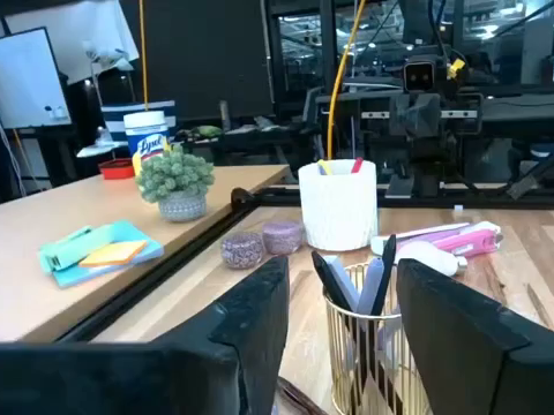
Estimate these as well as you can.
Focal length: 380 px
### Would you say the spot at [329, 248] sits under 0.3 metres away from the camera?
nope

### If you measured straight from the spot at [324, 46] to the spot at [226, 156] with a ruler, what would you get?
That's roughly 1.33 metres.

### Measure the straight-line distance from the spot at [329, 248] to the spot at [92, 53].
roughly 3.87 metres

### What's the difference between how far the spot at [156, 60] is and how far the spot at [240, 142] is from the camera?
The spot at [156, 60] is 0.52 metres farther back.

